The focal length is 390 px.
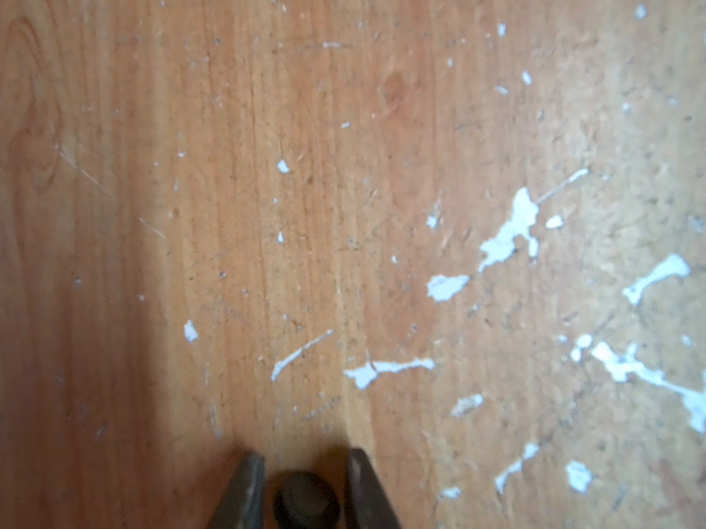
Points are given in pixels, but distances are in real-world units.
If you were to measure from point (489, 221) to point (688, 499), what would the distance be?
0.238 ft

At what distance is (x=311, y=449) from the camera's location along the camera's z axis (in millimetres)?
98

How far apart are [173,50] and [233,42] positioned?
0.017 metres

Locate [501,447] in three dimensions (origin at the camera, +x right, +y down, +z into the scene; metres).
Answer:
(0.034, 0.040, 0.098)

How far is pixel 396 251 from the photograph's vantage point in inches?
3.82

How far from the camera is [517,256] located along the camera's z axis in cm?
9.8

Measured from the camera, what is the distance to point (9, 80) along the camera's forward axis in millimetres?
95

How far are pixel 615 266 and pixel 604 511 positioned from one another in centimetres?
5.3

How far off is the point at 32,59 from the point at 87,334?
73 millimetres

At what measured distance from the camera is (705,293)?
0.098 m

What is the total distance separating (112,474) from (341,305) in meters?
0.075

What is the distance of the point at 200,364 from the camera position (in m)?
0.097

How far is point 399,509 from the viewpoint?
0.098 meters

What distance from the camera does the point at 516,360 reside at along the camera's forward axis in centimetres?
9.8

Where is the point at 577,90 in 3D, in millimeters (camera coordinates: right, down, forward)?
(51, -38, 97)

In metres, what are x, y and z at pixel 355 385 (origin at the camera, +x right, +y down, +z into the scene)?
(0.000, 0.028, 0.098)

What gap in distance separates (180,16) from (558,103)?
0.096 meters

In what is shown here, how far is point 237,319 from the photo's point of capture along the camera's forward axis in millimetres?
97
